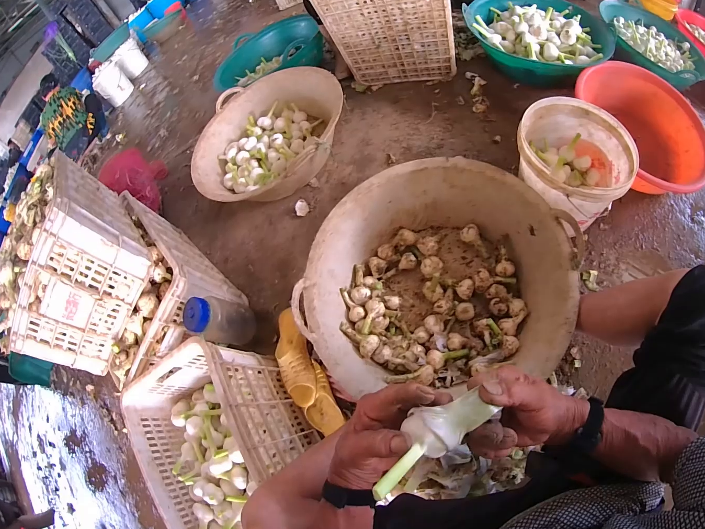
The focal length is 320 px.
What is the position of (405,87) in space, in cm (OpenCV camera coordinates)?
(16.6, -61.2, 97.8)

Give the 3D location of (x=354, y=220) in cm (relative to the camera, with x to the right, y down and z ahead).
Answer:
(0.4, -9.9, 71.5)

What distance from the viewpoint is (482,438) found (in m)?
0.236

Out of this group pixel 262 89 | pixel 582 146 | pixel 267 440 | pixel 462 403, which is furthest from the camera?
pixel 262 89

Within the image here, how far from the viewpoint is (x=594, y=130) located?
1.774 feet

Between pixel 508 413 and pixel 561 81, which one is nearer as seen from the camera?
pixel 508 413

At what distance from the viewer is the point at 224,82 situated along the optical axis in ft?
4.094

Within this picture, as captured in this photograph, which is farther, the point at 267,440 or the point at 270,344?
the point at 270,344

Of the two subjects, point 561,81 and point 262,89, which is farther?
point 262,89

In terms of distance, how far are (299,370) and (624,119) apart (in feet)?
3.883

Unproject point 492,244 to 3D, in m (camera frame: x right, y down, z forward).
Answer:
(0.330, -0.047, 0.708)

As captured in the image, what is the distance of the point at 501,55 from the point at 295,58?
738 millimetres

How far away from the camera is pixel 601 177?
1.949 feet

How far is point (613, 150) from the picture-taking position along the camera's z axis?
1.697ft

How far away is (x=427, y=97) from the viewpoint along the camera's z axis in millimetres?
934

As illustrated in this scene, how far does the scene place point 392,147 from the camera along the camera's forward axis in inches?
35.75

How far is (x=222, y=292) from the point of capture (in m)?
0.769

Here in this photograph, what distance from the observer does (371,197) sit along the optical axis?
70.2cm

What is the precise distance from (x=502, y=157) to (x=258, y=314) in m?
0.799

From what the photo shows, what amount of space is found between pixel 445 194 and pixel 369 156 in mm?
308

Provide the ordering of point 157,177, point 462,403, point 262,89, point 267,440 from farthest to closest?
point 157,177 > point 262,89 > point 267,440 > point 462,403

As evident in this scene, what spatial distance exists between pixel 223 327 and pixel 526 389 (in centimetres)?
59.2

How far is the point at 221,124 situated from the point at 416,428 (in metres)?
1.129
